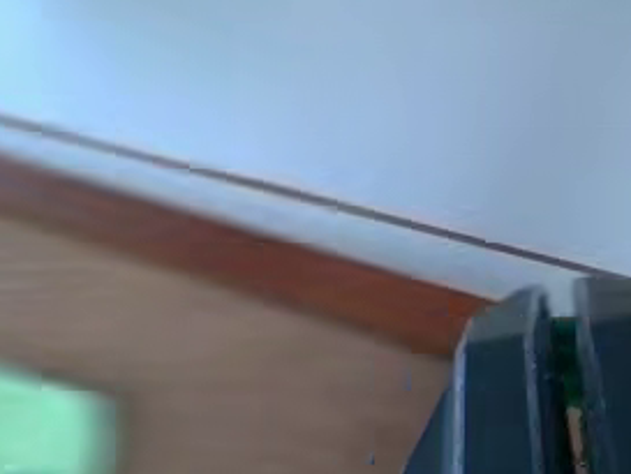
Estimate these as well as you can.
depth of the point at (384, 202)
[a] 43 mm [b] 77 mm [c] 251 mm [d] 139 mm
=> c
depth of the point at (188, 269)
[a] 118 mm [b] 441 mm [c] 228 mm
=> c
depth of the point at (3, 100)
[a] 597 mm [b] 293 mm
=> b
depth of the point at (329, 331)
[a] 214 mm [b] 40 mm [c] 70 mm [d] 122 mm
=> a
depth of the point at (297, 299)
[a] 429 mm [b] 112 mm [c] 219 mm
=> c
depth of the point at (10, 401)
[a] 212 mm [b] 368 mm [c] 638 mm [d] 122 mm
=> a
